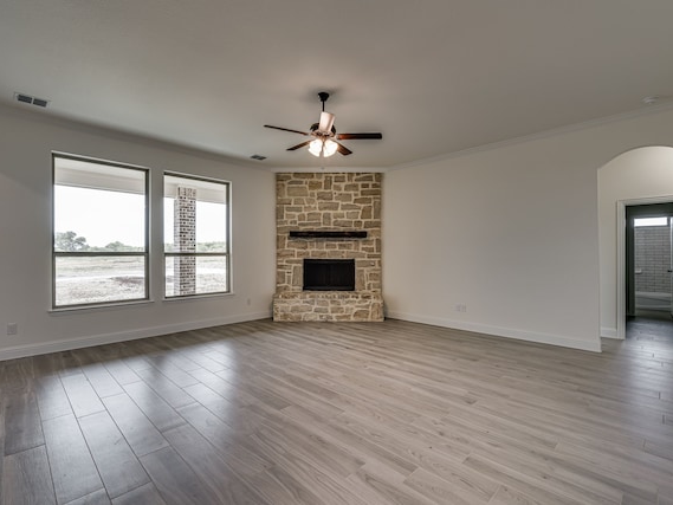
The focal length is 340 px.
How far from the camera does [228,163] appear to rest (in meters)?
6.04

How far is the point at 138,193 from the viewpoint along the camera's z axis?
5.10 metres

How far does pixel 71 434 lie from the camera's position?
2.35m

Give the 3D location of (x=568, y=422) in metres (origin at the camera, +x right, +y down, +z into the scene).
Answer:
(1.73, 1.27, 2.50)

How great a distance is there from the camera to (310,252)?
665 cm

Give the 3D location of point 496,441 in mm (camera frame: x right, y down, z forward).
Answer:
(1073, 1272, 2255)

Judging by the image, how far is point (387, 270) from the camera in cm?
664

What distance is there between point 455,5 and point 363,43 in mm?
715

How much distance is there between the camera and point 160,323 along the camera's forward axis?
5216 millimetres

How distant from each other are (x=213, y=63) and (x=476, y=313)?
4939 mm

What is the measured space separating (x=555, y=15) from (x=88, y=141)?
17.5 ft

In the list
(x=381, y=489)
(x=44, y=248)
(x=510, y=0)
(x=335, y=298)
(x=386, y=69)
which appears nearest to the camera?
(x=381, y=489)

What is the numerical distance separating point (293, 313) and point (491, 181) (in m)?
4.06

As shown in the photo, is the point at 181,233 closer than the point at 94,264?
No

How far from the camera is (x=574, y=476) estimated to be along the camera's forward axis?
190cm

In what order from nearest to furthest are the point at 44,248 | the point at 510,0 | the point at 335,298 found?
the point at 510,0, the point at 44,248, the point at 335,298

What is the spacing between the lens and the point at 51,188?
4.28 meters

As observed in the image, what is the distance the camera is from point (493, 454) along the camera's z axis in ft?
6.93

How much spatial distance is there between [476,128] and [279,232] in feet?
12.9

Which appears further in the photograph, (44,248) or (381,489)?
(44,248)

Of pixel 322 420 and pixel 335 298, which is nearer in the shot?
pixel 322 420

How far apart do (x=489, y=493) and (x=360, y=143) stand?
442 centimetres

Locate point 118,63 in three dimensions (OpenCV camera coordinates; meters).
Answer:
(-1.93, -1.68, 2.98)
